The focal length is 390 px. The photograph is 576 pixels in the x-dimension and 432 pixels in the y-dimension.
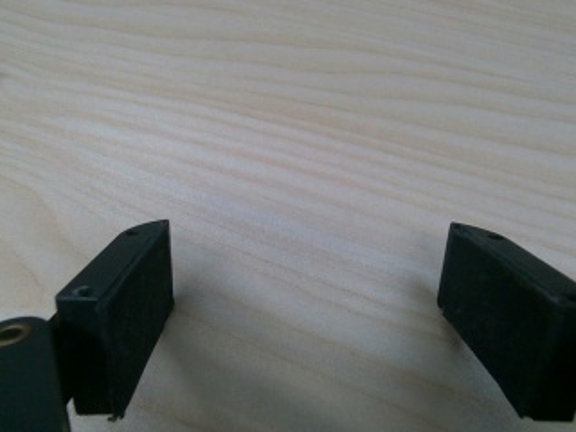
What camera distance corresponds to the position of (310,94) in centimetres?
14.4

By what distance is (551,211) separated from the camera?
0.123m

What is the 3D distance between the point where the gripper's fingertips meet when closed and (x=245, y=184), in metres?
0.025

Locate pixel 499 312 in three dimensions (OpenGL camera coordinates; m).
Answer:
(0.039, -0.018, -0.073)

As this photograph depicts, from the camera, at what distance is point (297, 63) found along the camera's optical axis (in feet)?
0.501

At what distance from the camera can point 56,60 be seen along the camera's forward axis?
14.9 centimetres

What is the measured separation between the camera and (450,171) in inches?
5.08

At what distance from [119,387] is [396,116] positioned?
0.393 feet

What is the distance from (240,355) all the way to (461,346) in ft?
0.183

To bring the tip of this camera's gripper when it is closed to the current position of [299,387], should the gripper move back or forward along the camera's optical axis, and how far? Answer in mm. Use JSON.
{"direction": "back", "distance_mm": 19}

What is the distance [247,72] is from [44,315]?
0.350ft

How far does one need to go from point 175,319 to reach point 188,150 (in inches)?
2.23

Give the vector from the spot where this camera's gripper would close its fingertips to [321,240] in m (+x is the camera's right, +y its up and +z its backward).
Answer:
(0.007, -0.001, -0.002)

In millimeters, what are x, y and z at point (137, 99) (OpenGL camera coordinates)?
(-55, 42, -139)

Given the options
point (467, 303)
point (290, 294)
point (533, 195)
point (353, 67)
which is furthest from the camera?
point (353, 67)

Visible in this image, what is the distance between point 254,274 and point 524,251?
0.063 m

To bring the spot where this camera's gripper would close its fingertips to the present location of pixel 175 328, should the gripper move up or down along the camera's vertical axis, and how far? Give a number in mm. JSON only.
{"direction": "down", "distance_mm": 22}

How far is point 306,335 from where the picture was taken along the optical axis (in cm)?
10.0

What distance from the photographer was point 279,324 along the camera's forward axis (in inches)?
3.98

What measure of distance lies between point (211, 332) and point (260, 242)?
2.8 cm

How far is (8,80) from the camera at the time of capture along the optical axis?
0.142 meters

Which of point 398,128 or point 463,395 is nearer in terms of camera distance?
point 463,395

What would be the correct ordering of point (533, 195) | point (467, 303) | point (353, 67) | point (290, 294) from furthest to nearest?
1. point (353, 67)
2. point (533, 195)
3. point (290, 294)
4. point (467, 303)

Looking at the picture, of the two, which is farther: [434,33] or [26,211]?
[434,33]

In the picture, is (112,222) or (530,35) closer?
(112,222)

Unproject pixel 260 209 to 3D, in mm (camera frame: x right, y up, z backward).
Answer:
(-9, 2, -118)

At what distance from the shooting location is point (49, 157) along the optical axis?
0.125 meters
